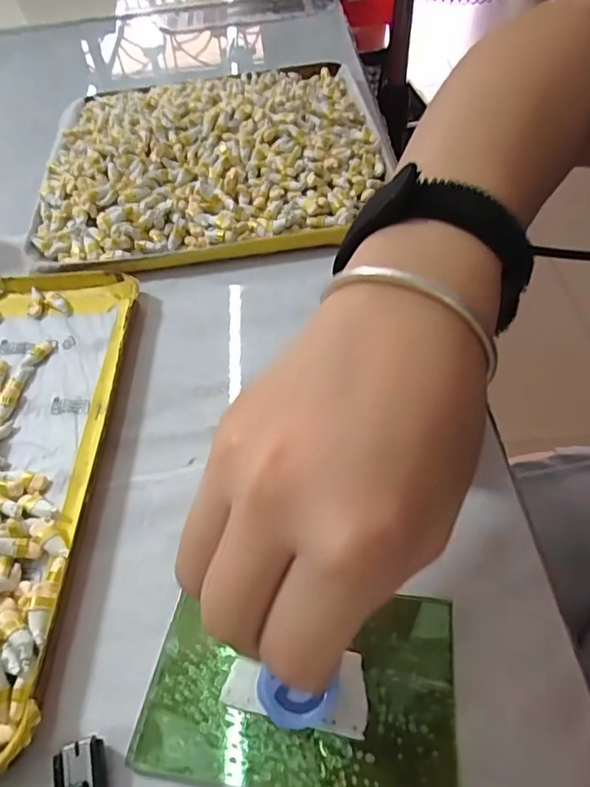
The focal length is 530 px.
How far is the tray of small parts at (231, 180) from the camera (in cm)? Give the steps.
Opposite edges: (36, 208), (391, 158)
Actual size ≈ 26.1 cm
Size in the image = √((391 - 36)² + (208 - 158)²) = 359 px
Distance = focal length · actual size / size in the image = 530 · 26.1 / 359 = 38.5 cm
